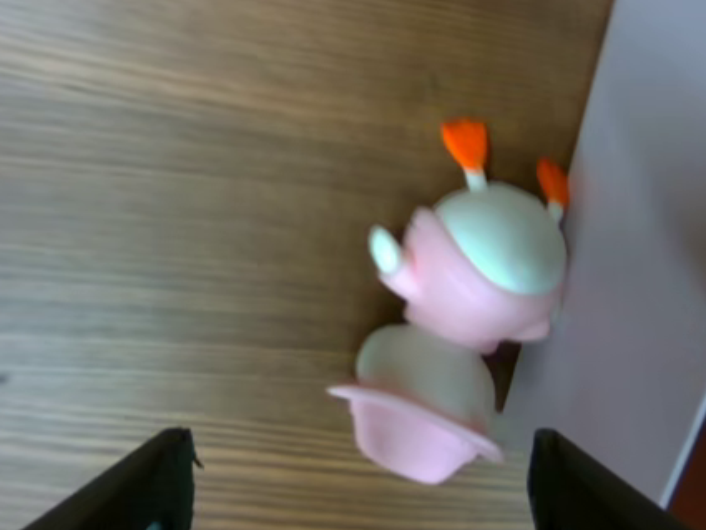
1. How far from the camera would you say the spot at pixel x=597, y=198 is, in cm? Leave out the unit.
18
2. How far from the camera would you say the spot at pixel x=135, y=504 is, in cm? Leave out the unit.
7
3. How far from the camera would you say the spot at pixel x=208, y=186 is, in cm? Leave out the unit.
19
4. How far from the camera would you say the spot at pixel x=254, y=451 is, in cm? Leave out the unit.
23
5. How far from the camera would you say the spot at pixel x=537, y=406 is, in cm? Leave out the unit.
20
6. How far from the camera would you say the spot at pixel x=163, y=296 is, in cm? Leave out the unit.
20
